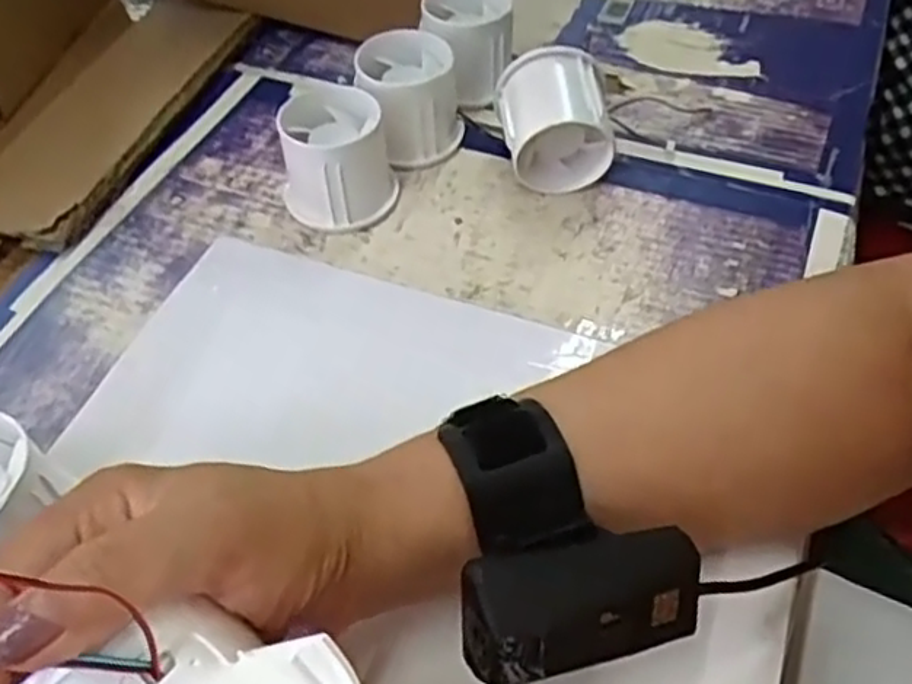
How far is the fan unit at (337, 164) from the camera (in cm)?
43.3
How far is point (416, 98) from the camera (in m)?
0.44
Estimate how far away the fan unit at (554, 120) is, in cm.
44.5
